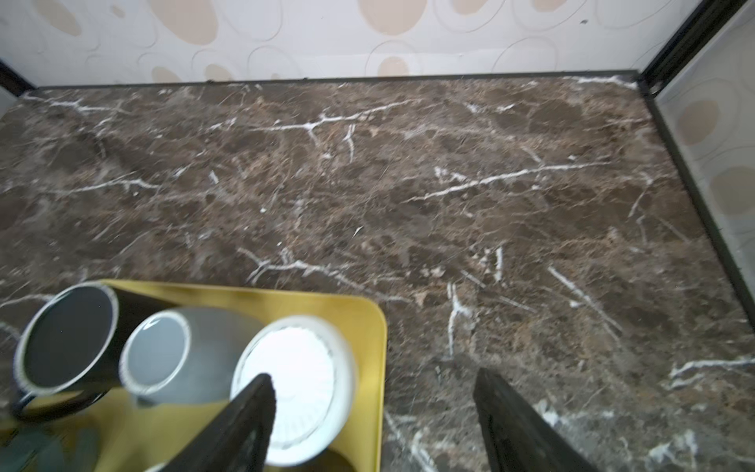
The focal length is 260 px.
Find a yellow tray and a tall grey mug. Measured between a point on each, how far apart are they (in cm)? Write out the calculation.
Yellow tray: at (145, 436), depth ≈ 26.2 cm
Tall grey mug: at (185, 348), depth ≈ 19.1 cm
Difference across the image ≈ 14.4 cm
Depth difference = 26.2 - 19.1 = 7.1 cm
Straight-line distance = √(difference across the image² + depth difference²) = √(14.4² + 7.1²) = 16.1 cm
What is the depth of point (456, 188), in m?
0.351
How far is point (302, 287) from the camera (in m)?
0.313
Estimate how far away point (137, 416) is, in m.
0.270
